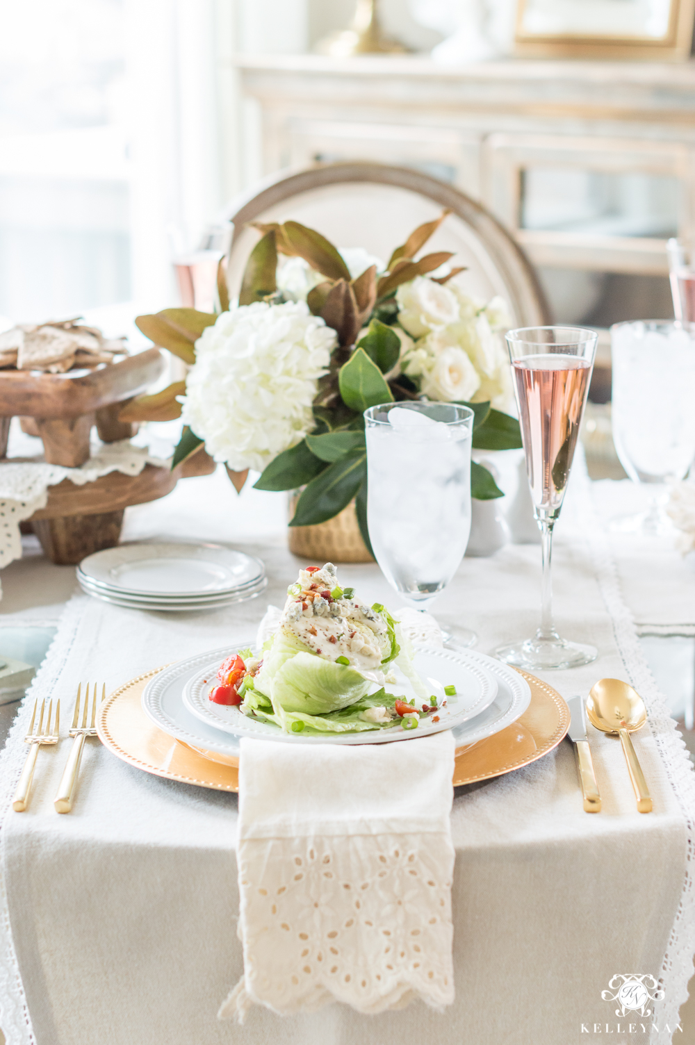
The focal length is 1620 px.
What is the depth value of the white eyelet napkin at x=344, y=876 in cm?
100.3
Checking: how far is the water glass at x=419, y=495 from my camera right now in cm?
125.3
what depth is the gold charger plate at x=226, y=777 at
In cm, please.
107.3
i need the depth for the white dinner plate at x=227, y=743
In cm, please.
107.4
